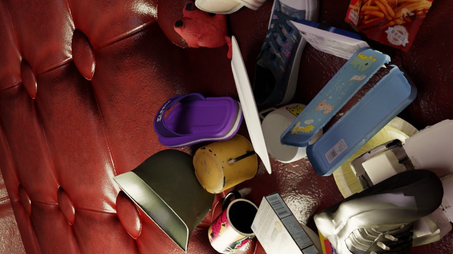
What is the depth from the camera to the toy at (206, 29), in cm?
93.6
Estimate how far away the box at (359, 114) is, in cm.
68.8
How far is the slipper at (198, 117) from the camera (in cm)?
98.1
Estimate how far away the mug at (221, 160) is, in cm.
95.3
